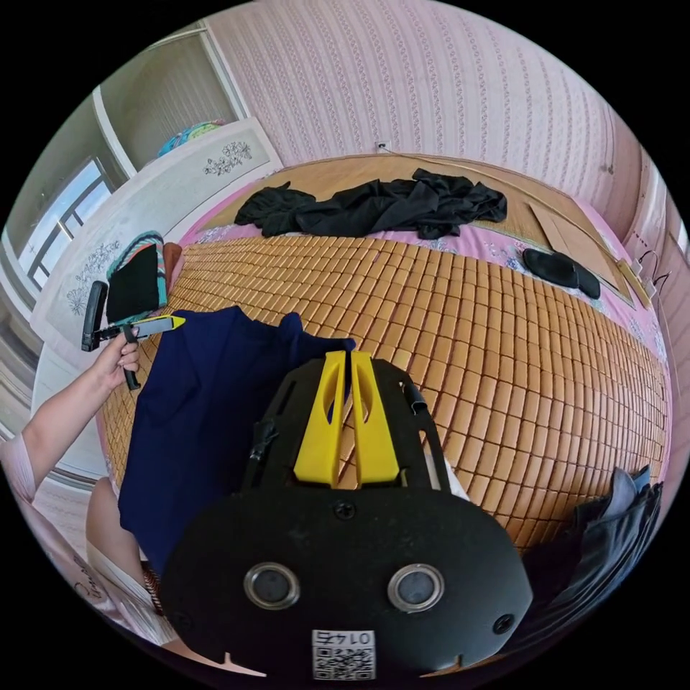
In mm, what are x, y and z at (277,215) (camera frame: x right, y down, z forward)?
(-187, -385, 477)

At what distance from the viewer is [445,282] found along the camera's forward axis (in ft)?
0.93

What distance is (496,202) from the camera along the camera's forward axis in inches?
13.17

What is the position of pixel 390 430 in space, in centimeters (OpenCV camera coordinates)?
(1.8, 2.9, 7.1)

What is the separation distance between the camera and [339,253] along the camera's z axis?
36.9 centimetres

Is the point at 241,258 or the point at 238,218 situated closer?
the point at 241,258

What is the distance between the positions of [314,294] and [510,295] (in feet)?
1.07

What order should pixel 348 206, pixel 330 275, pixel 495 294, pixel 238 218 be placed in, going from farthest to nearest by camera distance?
1. pixel 238 218
2. pixel 348 206
3. pixel 330 275
4. pixel 495 294

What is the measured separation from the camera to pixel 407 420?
0.245ft

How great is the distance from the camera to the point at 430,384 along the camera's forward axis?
0.22 m

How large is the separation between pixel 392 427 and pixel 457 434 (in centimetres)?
16.7

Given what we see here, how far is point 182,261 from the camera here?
1.886 ft

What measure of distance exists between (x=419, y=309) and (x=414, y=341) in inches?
2.11

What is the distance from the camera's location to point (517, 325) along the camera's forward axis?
0.737 ft

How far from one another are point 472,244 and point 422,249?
110mm

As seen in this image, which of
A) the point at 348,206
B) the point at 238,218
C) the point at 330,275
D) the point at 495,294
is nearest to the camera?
the point at 495,294

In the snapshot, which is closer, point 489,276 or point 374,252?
point 489,276

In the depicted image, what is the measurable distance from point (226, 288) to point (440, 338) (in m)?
0.45

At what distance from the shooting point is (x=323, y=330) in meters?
0.29

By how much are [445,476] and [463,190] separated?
60.8 cm

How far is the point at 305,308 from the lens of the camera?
31.9 centimetres

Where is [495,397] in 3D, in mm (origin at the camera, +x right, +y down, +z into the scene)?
(178, 52, 193)
